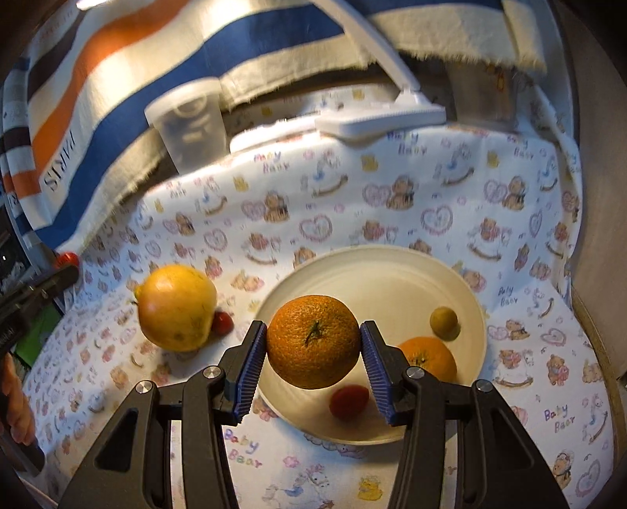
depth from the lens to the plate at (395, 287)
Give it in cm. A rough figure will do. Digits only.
22
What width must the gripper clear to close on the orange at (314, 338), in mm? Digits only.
44
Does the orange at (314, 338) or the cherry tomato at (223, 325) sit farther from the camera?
cherry tomato
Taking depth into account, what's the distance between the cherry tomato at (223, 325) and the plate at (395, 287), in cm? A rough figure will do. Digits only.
18
